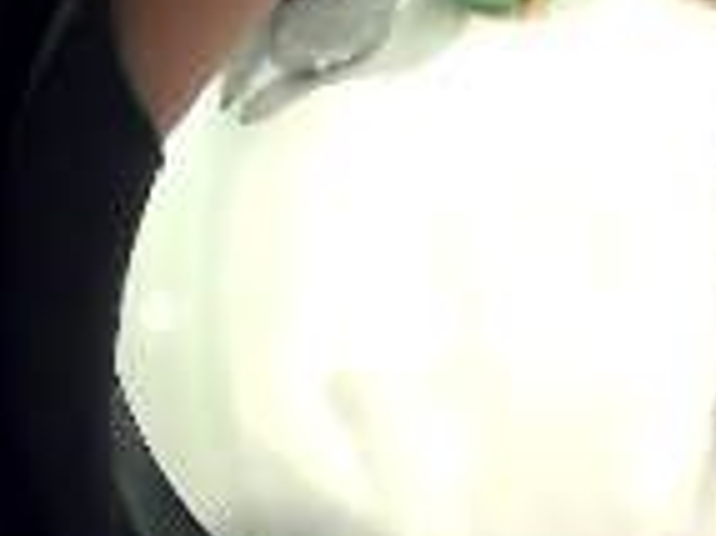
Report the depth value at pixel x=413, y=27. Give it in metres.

0.245

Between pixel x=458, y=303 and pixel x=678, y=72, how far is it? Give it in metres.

0.196

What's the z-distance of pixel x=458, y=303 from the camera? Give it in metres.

0.194

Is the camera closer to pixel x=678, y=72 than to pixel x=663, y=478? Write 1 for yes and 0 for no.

0

